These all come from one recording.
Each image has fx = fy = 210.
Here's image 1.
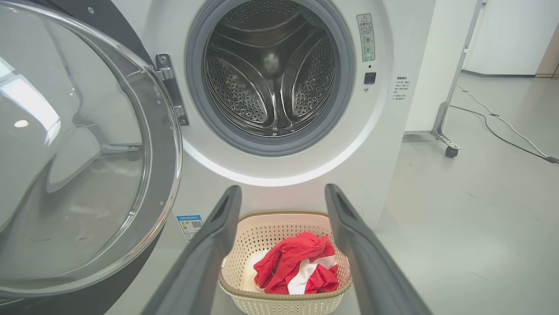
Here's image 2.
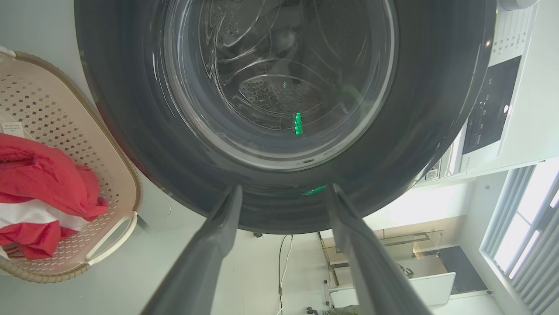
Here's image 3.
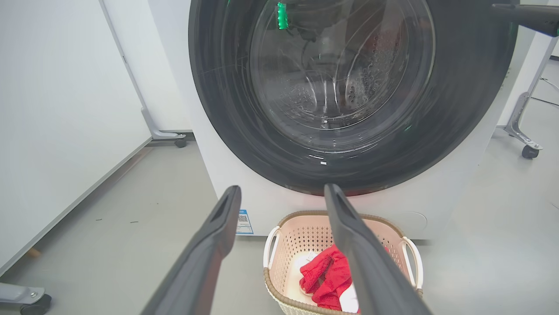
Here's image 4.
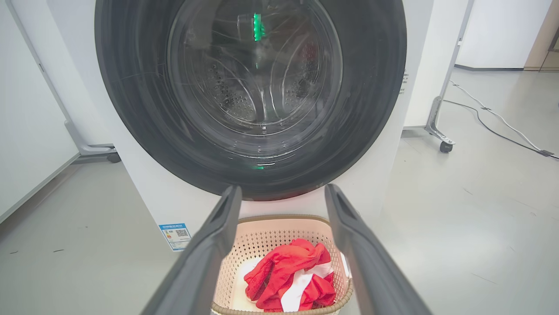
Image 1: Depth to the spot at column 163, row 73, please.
0.386 m

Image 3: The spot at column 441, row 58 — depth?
0.309 m

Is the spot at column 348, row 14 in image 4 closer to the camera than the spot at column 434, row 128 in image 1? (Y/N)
Y

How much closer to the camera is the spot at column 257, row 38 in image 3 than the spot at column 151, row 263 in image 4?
0.157 m

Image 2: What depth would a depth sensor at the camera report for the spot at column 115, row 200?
0.354 m

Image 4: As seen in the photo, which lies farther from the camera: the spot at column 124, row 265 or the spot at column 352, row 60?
the spot at column 124, row 265

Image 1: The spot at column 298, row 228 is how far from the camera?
0.562 m

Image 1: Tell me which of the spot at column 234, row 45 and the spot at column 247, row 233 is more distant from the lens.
the spot at column 247, row 233

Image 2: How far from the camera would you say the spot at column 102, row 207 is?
0.319 m

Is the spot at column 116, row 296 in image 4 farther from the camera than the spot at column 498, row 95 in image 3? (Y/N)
Y

